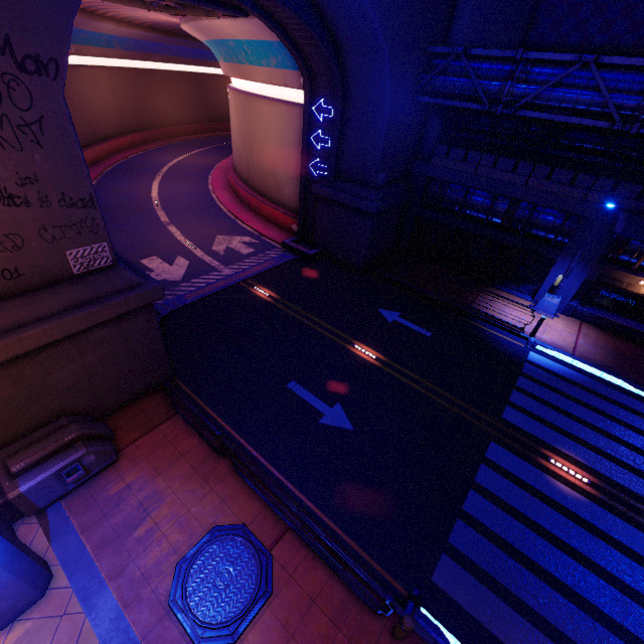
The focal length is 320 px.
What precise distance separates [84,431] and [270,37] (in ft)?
62.4

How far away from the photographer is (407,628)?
6062 mm

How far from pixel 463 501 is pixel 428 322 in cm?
865

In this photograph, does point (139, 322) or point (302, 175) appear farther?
point (302, 175)

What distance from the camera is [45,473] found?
7.41m

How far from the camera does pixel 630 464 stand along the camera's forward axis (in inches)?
423

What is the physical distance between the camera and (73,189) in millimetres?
7238

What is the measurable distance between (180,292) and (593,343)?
20449 mm

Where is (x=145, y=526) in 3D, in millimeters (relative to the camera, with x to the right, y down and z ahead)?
(-4302, 4988, 7844)

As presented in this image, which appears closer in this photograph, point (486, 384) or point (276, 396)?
point (276, 396)

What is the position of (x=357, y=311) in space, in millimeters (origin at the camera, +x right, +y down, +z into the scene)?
(1806, -534, 16281)

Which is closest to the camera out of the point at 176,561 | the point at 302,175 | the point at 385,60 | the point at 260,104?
the point at 176,561

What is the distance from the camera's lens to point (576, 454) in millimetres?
10844

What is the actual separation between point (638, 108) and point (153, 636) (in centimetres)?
2134

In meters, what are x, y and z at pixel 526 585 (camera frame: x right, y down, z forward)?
(4.96, 6.37, 7.80)

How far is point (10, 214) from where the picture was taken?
6.61 meters

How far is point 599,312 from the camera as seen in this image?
16688mm

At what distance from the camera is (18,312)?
23.8 ft

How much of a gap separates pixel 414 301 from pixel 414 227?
6.15 m

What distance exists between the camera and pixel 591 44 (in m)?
15.1

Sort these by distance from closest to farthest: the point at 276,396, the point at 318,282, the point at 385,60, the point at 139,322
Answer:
the point at 139,322 < the point at 276,396 < the point at 385,60 < the point at 318,282

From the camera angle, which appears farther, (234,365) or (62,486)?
(234,365)

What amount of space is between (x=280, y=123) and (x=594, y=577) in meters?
24.5
